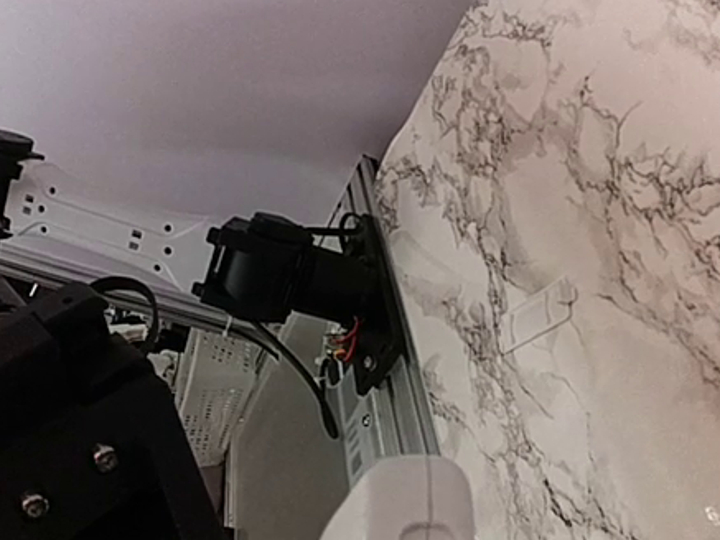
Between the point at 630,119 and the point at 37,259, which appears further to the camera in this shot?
the point at 37,259

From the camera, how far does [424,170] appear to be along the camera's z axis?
496 millimetres

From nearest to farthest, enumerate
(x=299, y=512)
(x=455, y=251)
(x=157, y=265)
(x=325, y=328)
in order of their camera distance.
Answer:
(x=455, y=251)
(x=157, y=265)
(x=299, y=512)
(x=325, y=328)

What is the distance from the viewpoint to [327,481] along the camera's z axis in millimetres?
493

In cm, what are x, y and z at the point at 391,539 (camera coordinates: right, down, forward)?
(0.4, 3.1, 6.1)

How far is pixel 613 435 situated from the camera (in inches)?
8.70

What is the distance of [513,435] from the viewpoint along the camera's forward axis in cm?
28.5

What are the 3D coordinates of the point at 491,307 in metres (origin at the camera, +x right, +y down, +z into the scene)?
(0.080, 0.022, 0.340)

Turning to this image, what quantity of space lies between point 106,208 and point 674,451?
42.3 cm

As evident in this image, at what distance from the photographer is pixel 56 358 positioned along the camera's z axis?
4.90 inches

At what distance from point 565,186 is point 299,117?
39.9 centimetres

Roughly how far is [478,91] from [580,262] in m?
0.217

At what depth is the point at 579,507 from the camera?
0.224 m

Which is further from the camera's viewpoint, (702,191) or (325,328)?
(325,328)

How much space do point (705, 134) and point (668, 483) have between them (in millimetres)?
150

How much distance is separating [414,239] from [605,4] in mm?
245

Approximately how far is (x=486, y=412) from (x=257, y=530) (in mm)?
463

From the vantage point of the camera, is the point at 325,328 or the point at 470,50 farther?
the point at 325,328

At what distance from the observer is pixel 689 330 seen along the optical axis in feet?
0.658

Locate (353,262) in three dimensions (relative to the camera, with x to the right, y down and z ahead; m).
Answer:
(-0.006, -0.006, 0.500)

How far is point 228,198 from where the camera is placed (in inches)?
27.18

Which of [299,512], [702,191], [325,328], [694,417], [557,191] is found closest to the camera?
[694,417]

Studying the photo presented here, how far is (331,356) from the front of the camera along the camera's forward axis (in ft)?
1.861
